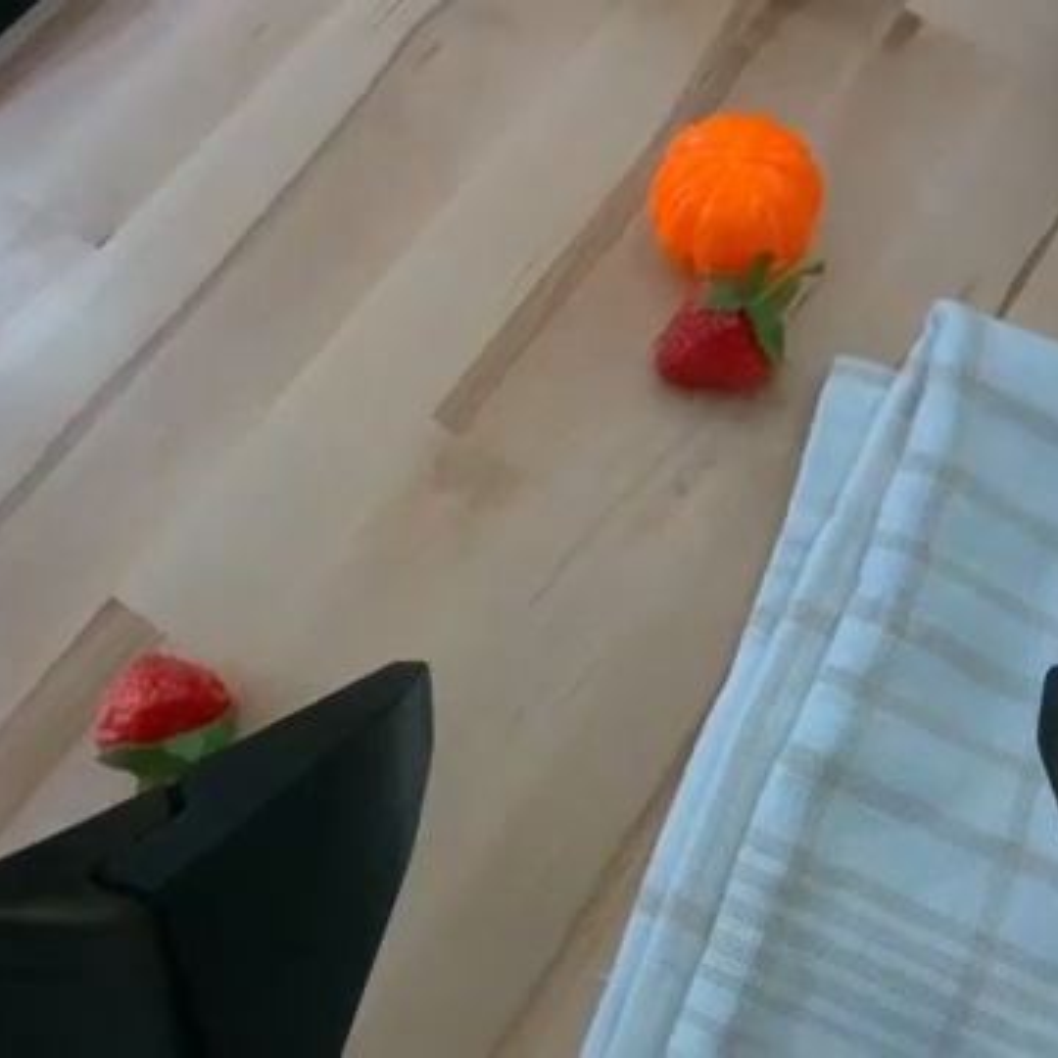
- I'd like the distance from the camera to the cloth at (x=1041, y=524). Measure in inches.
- 9.7 in
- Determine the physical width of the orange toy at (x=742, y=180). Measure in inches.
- 2.0 in
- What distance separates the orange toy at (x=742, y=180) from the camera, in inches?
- 11.0 in
